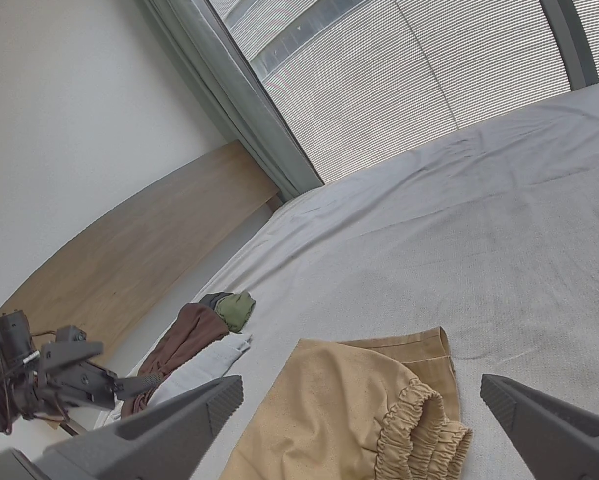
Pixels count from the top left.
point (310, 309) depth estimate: 17.5in
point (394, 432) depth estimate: 5.3in
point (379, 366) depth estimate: 8.6in
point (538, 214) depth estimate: 10.0in
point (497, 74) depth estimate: 28.5in
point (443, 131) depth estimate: 38.3in
